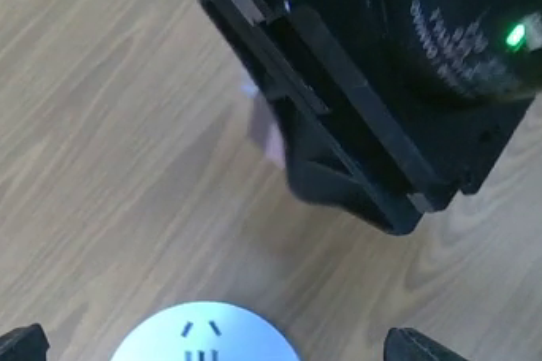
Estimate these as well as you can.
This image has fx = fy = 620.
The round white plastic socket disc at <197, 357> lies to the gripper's left.
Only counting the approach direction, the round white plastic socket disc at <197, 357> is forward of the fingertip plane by 7.1 centimeters.
